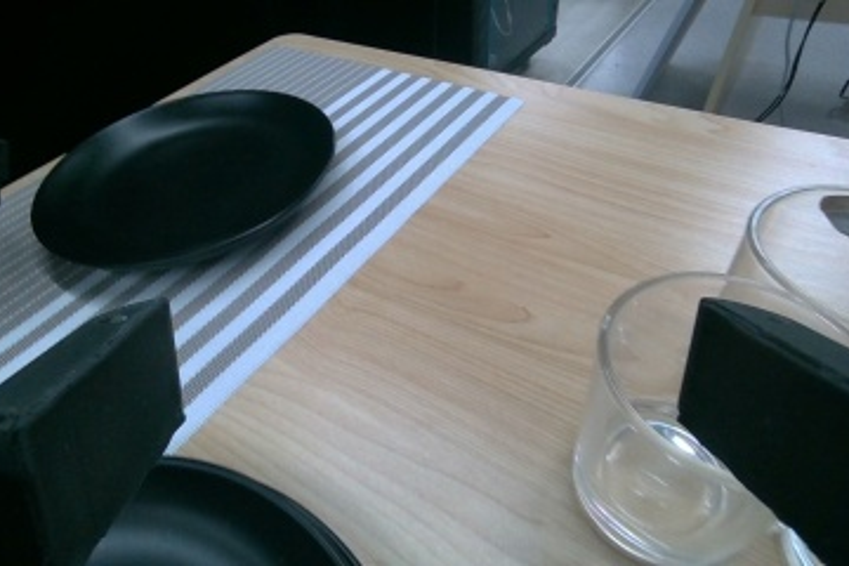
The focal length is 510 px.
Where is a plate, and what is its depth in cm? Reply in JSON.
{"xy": [182, 182], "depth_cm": 38.0}
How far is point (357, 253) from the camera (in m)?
0.318
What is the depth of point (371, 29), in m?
1.430
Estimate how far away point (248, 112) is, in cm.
42.1
